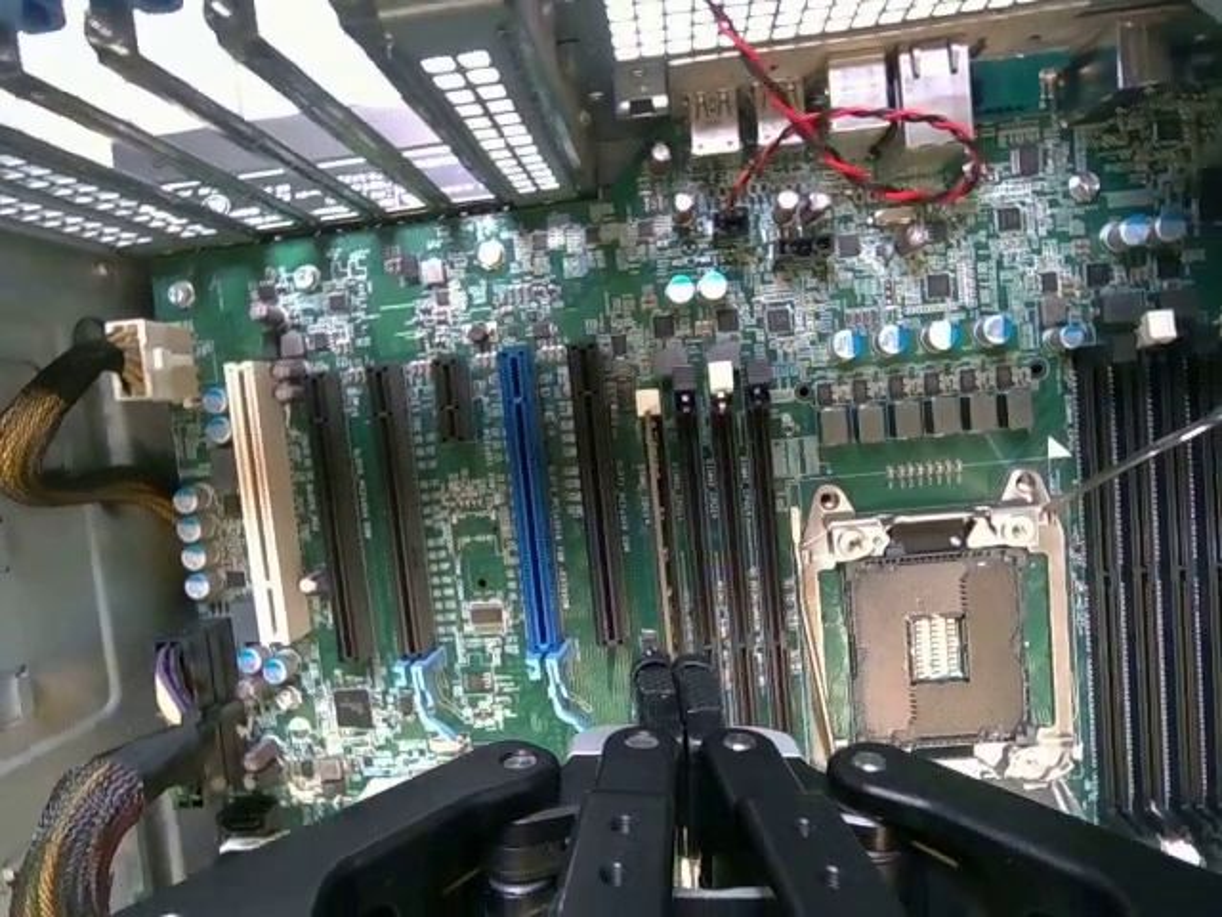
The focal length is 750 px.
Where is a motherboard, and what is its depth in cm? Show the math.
Position in the image: (503, 457)
Edge pixels: (175, 442), (1080, 436)
Span in the image = √((1080 − 175)² + (442 − 436)²) = 905 px
Actual span ≈ 27.5 cm
Depth = focal length × actual span / span in the image = 750 × 27.5 / 905 = 22.8 cm
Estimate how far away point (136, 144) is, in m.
0.155
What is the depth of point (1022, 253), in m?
0.212
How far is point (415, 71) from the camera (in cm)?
13.3
